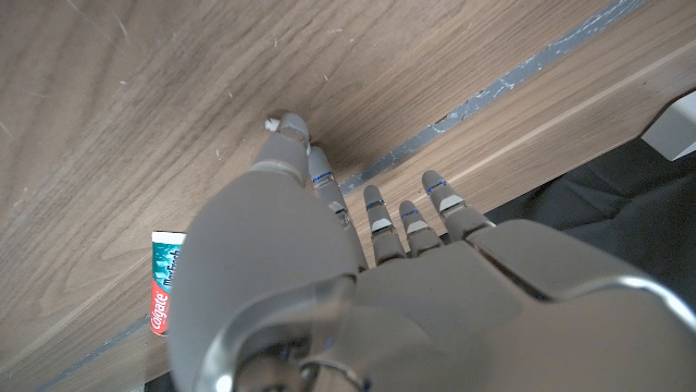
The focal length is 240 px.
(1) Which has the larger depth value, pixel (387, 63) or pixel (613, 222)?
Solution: pixel (613, 222)
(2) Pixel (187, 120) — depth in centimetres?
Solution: 13.4
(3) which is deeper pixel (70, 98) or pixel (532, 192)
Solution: pixel (532, 192)
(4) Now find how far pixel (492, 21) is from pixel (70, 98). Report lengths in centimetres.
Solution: 22.1
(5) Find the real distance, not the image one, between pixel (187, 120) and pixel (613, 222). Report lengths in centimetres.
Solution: 52.8
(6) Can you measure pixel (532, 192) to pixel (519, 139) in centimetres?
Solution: 19.9
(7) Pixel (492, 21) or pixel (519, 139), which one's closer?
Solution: pixel (492, 21)
